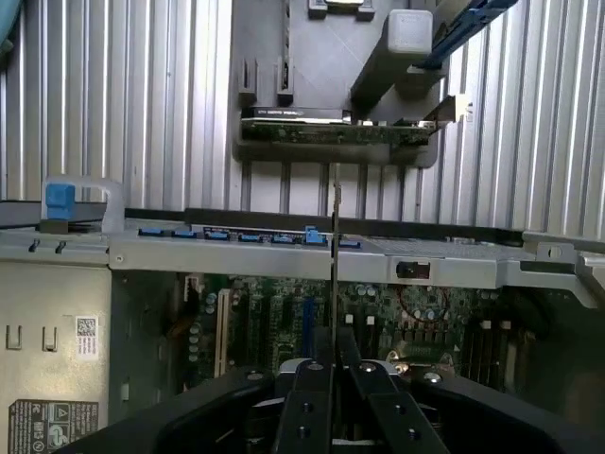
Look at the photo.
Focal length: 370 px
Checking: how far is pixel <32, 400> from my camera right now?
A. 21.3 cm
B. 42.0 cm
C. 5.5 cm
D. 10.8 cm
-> A
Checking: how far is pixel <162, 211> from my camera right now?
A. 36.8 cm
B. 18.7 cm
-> A
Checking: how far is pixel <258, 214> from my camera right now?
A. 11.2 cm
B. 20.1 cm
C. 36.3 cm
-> C
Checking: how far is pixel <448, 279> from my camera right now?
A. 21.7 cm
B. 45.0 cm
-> A
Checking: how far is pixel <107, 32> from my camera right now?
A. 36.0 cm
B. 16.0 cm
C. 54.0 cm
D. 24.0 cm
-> A
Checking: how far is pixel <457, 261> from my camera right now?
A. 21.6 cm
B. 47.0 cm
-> A
